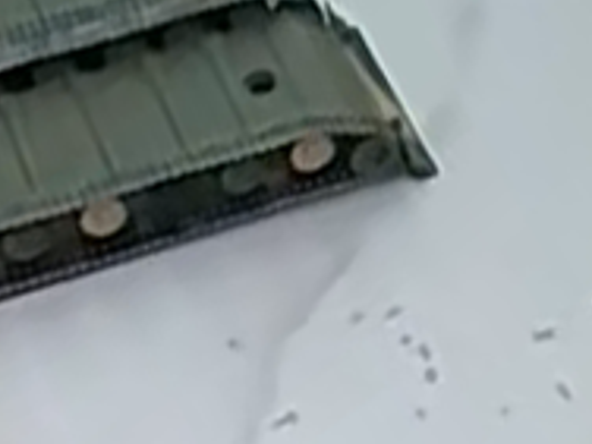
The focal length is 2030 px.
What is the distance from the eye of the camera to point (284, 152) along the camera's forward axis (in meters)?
0.347

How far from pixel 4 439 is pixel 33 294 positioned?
3.1 cm

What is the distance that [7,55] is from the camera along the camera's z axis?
36.8 cm

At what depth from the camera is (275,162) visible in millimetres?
350

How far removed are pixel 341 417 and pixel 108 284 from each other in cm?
5.1

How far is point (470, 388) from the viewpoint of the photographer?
33.1 cm

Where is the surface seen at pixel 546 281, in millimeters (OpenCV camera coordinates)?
(43, 10, 344)

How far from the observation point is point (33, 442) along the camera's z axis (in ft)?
1.078

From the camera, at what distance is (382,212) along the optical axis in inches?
14.12

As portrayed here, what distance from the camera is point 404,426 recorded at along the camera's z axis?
32.7 cm

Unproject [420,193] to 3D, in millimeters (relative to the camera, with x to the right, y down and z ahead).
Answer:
(22, -5, 362)

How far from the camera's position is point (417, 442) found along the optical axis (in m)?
0.324

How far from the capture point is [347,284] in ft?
1.142

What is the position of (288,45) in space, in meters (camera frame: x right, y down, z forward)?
(-0.001, -0.032, 0.373)
